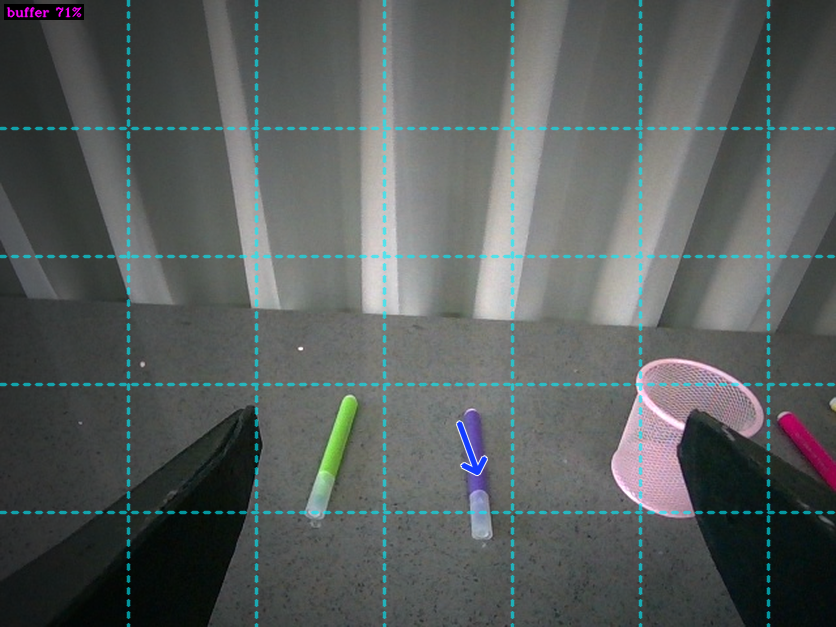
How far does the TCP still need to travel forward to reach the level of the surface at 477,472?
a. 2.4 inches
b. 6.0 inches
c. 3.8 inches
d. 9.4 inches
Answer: d
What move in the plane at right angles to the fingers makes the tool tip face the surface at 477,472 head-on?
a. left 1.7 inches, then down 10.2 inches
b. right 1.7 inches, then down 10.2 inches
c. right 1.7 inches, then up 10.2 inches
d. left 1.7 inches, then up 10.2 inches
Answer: b
